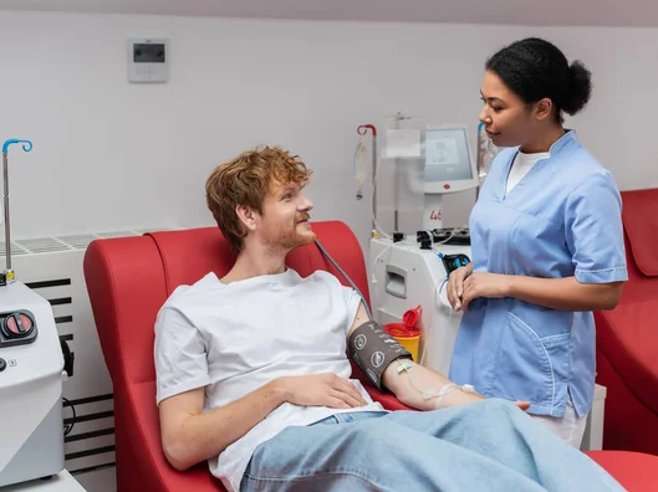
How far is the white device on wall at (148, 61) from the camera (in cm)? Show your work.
Edge pixels: (148, 39), (148, 83)
Physical span ~ 12.2 cm
Span in the image = 83 - 39 = 44 px
Focal length ~ 880 px
Depth = focal length * physical span / span in the image = 880 * 12.2 / 44 = 244.0 cm
